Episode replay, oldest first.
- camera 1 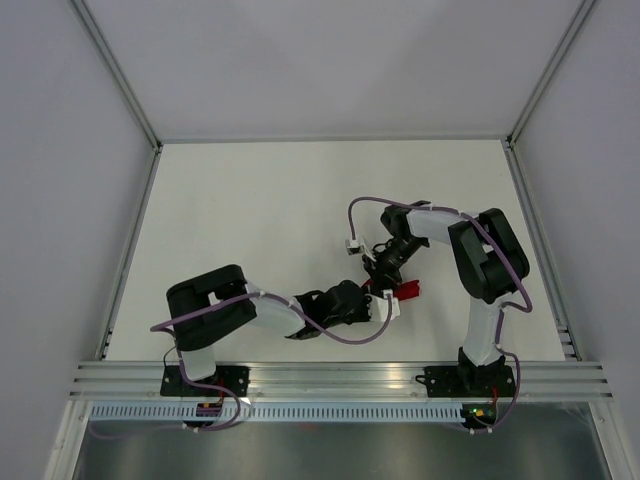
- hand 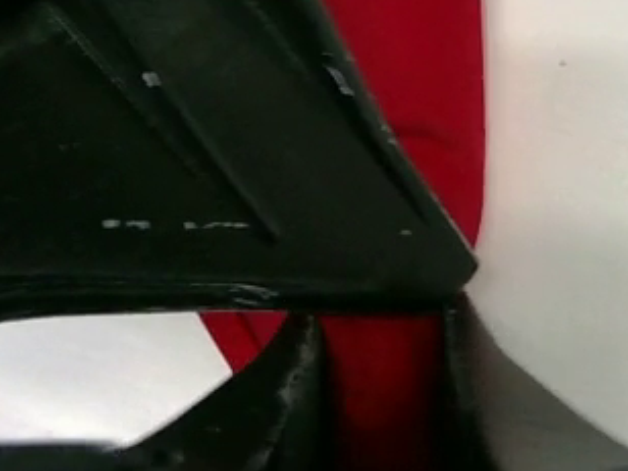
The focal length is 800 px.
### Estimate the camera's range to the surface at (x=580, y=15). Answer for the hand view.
About 14.2 cm from the camera.

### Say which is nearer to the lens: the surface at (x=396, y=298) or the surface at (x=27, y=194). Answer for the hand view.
Pretty sure it's the surface at (x=27, y=194).

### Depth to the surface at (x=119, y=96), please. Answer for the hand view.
9.7 cm from the camera.

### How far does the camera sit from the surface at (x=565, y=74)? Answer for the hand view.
I'd say 14.3 cm.

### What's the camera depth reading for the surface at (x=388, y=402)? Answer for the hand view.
Close to 13.5 cm.

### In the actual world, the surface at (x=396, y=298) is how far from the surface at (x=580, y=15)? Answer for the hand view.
6.4 cm or so.

